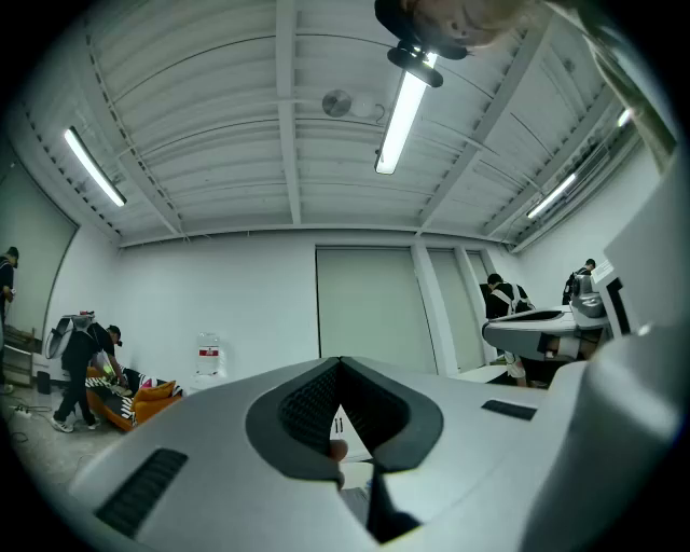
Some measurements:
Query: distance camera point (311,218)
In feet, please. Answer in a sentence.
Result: Measured from the camera, point (311,218) is 6.9 feet away.
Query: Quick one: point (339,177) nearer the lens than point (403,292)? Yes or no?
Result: yes
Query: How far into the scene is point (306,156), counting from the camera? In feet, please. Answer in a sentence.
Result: The range from the camera to point (306,156) is 4.6 feet.
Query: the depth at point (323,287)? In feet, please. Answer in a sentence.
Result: Along the camera's viewing axis, point (323,287) is 6.8 feet out.
